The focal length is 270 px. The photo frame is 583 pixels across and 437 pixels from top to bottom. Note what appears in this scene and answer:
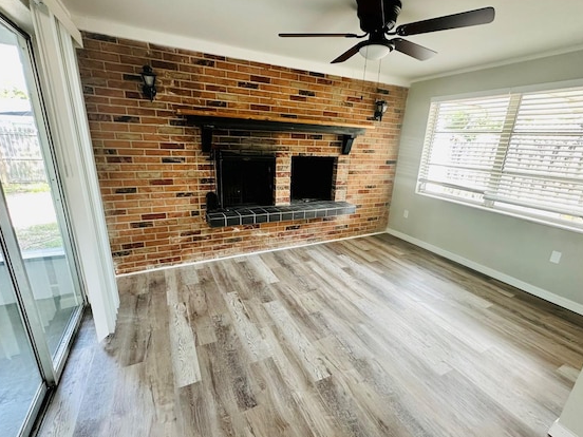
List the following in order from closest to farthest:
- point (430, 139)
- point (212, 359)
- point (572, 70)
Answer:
point (212, 359) → point (572, 70) → point (430, 139)

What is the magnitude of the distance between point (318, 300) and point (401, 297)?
0.82 meters

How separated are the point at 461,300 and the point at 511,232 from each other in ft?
3.32

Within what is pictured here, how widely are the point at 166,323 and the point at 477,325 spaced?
2495 mm

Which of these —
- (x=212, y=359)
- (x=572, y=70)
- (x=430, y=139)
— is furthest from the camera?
(x=430, y=139)

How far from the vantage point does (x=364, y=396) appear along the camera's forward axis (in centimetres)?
149

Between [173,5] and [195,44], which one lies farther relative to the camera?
[195,44]

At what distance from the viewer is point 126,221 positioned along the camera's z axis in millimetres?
2663

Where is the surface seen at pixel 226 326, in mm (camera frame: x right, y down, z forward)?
(-492, 831, 2026)

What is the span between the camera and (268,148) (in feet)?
10.3

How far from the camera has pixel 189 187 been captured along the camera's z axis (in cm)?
286

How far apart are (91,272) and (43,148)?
89cm

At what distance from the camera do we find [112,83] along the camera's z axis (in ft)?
7.82

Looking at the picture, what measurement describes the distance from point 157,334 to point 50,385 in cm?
59

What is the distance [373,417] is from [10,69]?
108 inches

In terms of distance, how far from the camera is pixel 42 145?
1.82 m

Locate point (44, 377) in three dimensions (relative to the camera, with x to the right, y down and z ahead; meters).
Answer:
(-1.35, 0.87, 1.47)

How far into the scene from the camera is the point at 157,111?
257 centimetres

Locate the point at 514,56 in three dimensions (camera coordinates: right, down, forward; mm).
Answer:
(2191, -1581, 2581)

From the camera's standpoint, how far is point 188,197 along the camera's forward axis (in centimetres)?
288

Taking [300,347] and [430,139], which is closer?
[300,347]

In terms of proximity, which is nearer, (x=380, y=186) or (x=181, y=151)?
(x=181, y=151)

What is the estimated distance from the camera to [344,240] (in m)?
3.98
